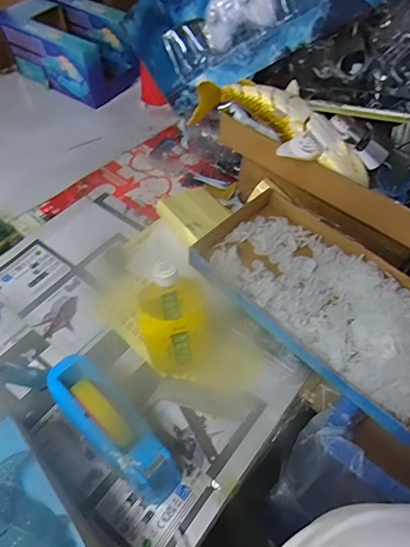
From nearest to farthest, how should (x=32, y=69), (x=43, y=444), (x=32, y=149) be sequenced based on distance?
(x=43, y=444) < (x=32, y=149) < (x=32, y=69)

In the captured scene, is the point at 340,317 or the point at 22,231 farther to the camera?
the point at 22,231

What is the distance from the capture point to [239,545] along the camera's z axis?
3.384 ft

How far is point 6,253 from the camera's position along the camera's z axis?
75.5 centimetres

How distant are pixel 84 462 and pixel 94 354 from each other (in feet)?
0.534

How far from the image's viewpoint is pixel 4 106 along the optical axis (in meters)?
1.072

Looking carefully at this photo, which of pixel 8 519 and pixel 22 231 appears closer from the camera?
pixel 8 519

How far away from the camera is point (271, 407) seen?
574 mm

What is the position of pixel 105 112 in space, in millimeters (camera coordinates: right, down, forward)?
(-262, -419, 1071)

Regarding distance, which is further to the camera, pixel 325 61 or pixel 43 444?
pixel 325 61

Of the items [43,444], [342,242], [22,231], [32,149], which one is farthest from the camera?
[32,149]

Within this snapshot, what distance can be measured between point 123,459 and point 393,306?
40.4cm

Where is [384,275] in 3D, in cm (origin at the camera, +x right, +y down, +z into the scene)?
(25.5, 0.5, 56.4)

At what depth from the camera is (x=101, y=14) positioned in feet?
3.601

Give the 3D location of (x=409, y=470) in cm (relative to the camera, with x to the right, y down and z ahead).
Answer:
(37.2, 36.1, 69.9)

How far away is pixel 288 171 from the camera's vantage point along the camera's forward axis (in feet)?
2.023

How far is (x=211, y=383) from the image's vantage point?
0.597 meters

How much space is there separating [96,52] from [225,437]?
0.945m

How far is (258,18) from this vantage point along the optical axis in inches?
24.70

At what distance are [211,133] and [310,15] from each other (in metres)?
0.268

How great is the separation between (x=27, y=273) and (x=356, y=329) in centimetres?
56.8

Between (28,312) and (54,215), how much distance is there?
9.20 inches

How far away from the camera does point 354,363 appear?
1.591 ft
